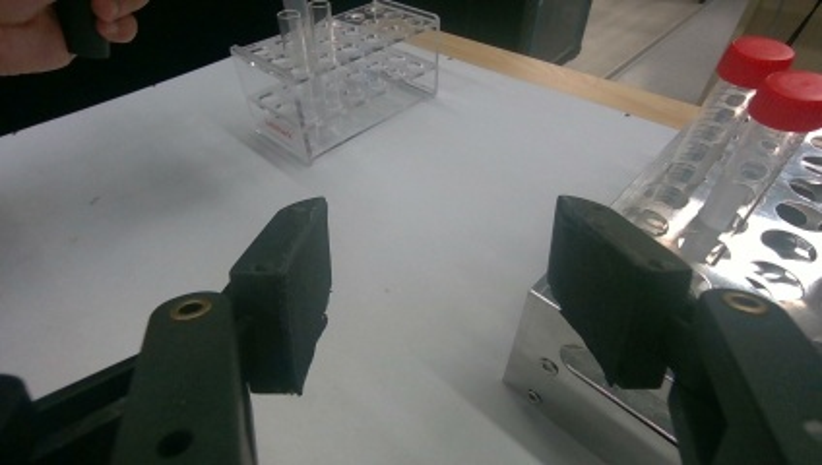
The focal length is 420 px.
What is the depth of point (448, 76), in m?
0.439
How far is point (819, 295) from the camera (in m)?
0.149
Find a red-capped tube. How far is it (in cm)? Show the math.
Location: (757, 66)
Opposite edges: (746, 89), (763, 37)
Size in pixels = sqrt((763 - 746)^2 + (89 - 37)^2) = 55 px
Actual size: about 2.1 cm
Depth = focal length * actual size / size in pixels = 420 * 2.1 / 55 = 16.0 cm
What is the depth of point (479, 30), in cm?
142.9
